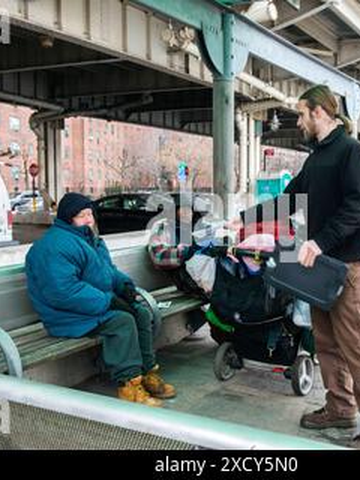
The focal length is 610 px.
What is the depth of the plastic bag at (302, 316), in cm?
438.3
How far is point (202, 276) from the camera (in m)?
5.277
